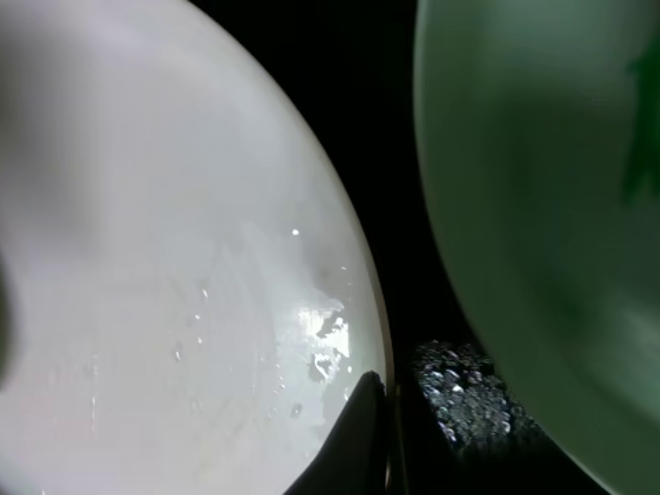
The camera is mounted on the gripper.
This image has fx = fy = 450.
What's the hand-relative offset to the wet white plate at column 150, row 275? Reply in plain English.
That's 6.2 centimeters to the left, 1.4 centimeters up and 3.4 centimeters forward.
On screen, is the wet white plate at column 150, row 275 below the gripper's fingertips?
No.
